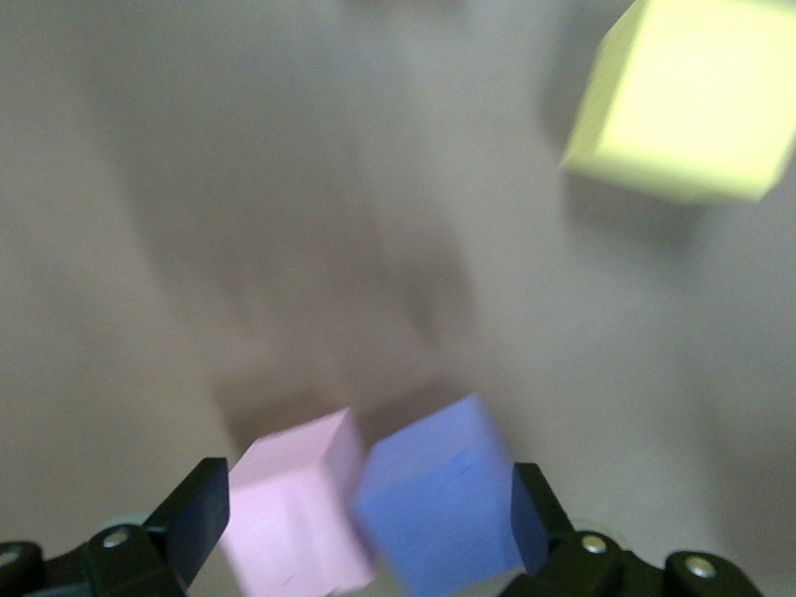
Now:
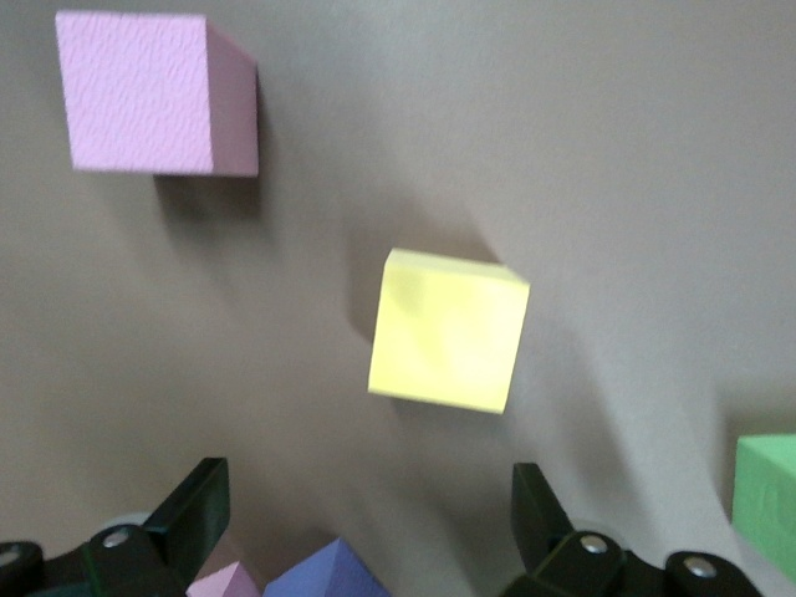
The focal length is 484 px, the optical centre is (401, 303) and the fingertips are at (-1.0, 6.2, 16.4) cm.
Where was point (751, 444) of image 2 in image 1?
out of view
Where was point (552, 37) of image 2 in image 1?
out of view
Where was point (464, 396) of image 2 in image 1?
[724, 161]
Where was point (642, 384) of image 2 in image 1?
out of view
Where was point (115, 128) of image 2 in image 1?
out of view
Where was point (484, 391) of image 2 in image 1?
[753, 157]
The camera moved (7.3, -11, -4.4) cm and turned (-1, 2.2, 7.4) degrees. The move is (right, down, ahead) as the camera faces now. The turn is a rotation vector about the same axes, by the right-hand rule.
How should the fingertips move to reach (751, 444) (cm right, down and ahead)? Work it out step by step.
In image 1: out of view, so can't triangulate
Depth ≈ 27.5 cm
Right of the camera ≈ 20.1 cm
Down from the camera ≈ 8.1 cm
From the fingertips = (right, down, depth) - fingertips = (20.1, 8.1, 27.5) - (-1.0, 6.2, 16.4) = (21.1, 1.9, 11.1) cm
Between the fingers? no
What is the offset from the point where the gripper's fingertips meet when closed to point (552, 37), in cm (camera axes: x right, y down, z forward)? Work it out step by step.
In image 1: out of view, so can't triangulate
Depth ≈ 24.3 cm
Right of the camera ≈ 7.7 cm
Down from the camera ≈ -13.5 cm
From the fingertips = (right, down, depth) - fingertips = (7.7, -13.5, 24.3) - (-1.0, 6.2, 16.4) = (8.7, -19.7, 7.9) cm
Between the fingers? no
